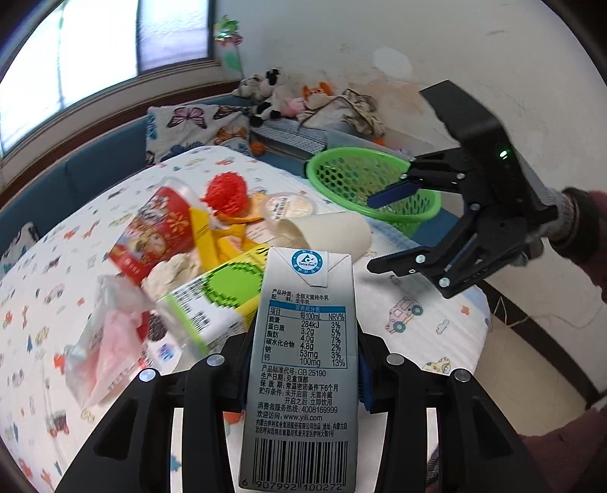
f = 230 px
Now find how far the paper cup at column 326, row 231 is from the grey milk carton at column 303, row 341. [mm] No need to be exact.
Answer: Straight line: 134 millimetres.
How far is the spot at column 327, row 88 from me, looking through this camera (mm)? No need to be exact.
Answer: I'd estimate 1007 millimetres.
What's the depth to the green basket at column 341, row 159 (mm)? No need to be exact.
Answer: I'd estimate 503 millimetres.
Taking the spot at column 288, row 405 as the closer one, how much farther is the paper cup at column 326, row 231 (mm)? No need to be exact.
Answer: By about 135 millimetres.
What's the 3D distance the patterned tablecloth at column 417, row 334 to the green basket at column 341, row 159 (mm)? No need to be exact.
Answer: Roughly 427 millimetres.
How far into the scene is the patterned tablecloth at column 417, row 334, counting from the camera (mm)? No need to be exact.
Answer: Roughly 204 millimetres from the viewpoint.
the depth at the grey milk carton at column 303, row 341 (mm)? No need to be exact.
Answer: About 93 millimetres from the camera.
